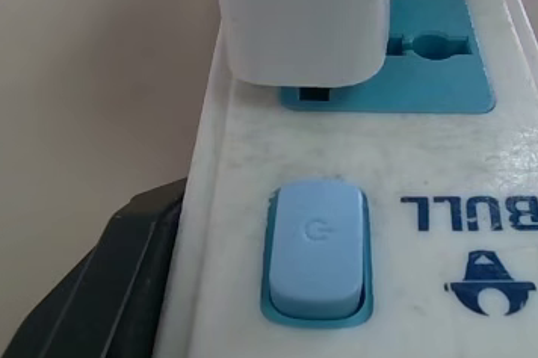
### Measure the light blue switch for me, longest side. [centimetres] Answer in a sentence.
Judging from the image, the light blue switch is about 1.9 cm long.

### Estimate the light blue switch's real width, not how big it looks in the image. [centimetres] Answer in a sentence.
For the light blue switch, the width is 1.3 cm.

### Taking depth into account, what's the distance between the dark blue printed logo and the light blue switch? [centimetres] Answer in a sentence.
Between the dark blue printed logo and the light blue switch, the distance is 2.3 cm.

